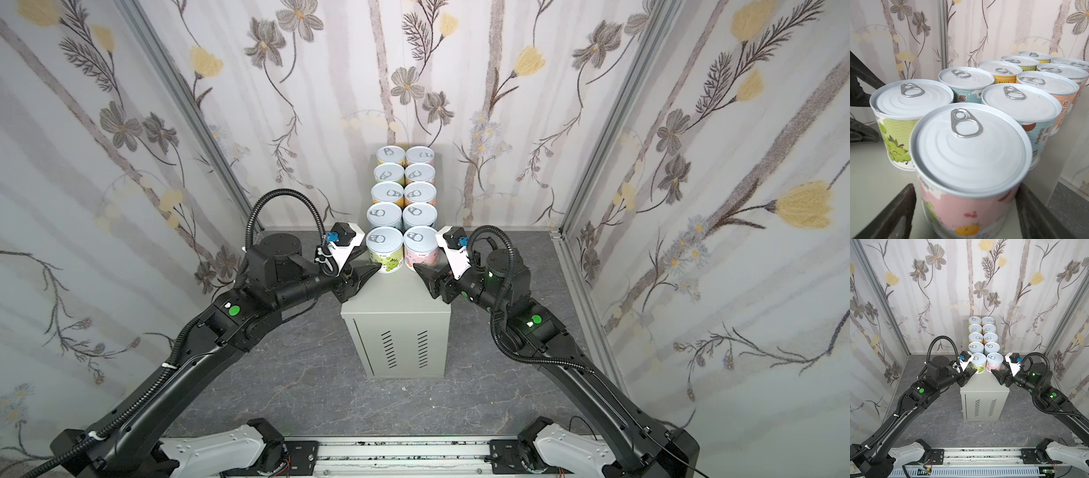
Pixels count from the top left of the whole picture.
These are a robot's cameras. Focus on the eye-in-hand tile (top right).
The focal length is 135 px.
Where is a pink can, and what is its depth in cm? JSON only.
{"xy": [969, 149], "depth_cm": 8.0}
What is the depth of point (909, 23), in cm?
62.8
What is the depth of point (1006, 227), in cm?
10.0
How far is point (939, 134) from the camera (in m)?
0.088
